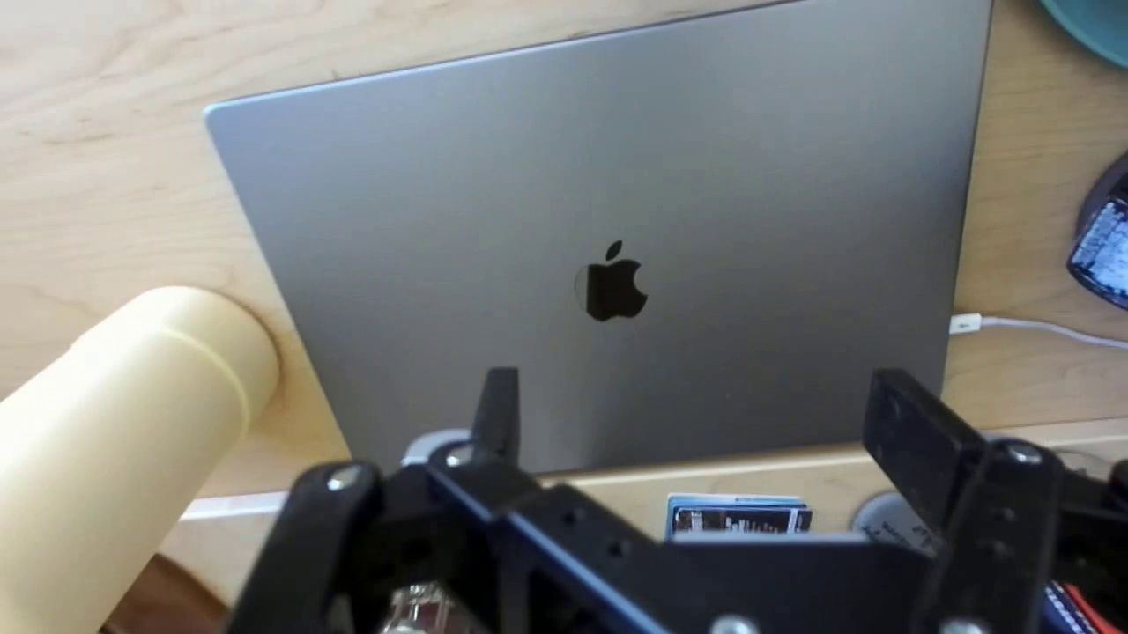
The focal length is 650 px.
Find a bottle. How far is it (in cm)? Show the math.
Location: (167, 413)
Opposite edges: (15, 390), (181, 515)
Size in the image = √((181 - 15)² + (515 - 390)²) = 208 px
True size ≈ 8.5 cm
Depth = focal length · true size / size in the image = 650 · 8.5 / 208 = 26.6 cm
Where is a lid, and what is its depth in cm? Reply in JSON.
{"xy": [748, 159], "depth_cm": 30.7}
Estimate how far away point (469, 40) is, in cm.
28.7
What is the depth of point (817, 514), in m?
0.426
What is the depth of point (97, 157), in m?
0.320
